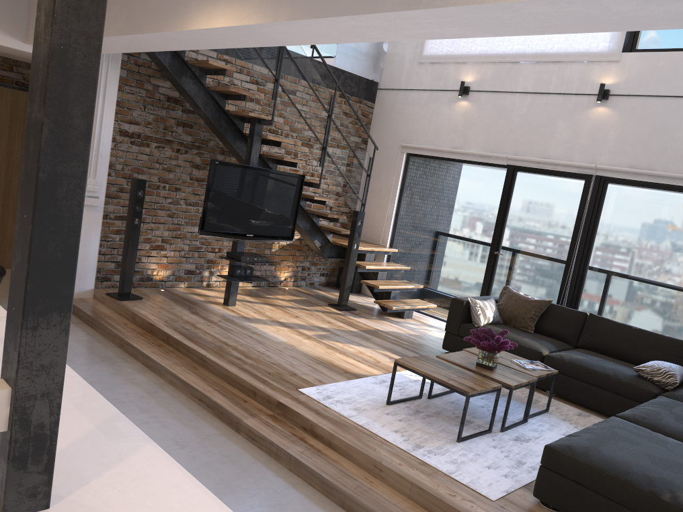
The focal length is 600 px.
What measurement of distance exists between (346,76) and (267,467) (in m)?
5.75

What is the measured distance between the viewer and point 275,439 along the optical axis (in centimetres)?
369

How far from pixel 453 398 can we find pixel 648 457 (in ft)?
5.64

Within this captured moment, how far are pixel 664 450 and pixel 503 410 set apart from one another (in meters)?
1.42

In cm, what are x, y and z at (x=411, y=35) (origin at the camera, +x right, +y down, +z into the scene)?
(31, -97, 264)

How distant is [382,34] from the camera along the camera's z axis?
271cm

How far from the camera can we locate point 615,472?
9.78 feet

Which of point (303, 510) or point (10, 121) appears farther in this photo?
point (10, 121)

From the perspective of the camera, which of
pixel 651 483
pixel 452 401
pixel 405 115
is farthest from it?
pixel 405 115

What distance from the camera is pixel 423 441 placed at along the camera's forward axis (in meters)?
3.79

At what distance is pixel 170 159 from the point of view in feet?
21.1

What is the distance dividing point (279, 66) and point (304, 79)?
0.38 m

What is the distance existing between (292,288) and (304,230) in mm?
1032

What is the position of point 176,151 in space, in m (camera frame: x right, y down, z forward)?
(-1.79, -1.13, 6.47)

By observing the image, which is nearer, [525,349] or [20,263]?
[20,263]

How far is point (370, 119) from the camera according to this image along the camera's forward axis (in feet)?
27.7

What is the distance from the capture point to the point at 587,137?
20.7ft

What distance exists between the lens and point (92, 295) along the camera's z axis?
6152 mm

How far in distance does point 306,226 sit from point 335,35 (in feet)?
15.1

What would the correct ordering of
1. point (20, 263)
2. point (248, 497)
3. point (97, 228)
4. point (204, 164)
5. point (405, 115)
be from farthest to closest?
point (405, 115)
point (204, 164)
point (97, 228)
point (248, 497)
point (20, 263)

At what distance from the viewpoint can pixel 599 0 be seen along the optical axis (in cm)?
182

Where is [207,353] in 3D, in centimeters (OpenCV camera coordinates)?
(-108, 78, 477)

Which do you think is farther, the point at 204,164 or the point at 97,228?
the point at 204,164
